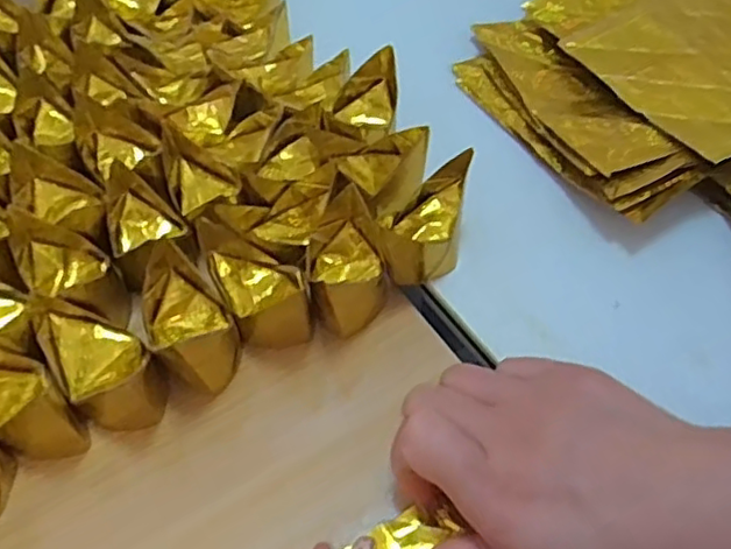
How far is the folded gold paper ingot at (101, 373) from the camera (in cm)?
28.7
